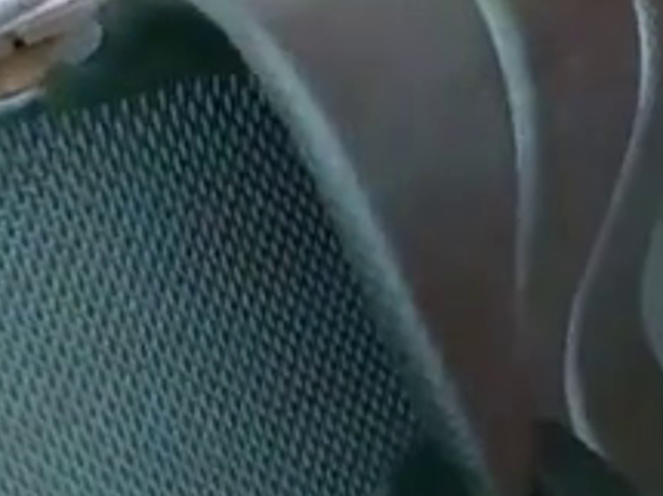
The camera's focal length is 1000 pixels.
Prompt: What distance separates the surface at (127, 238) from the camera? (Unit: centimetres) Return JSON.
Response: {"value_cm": 13.6}

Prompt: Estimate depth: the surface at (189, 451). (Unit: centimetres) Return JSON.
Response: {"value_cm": 13.5}

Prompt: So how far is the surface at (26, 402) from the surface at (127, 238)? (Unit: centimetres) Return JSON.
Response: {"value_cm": 2.5}

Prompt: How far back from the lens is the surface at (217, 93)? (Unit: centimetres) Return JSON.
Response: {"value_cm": 13.4}

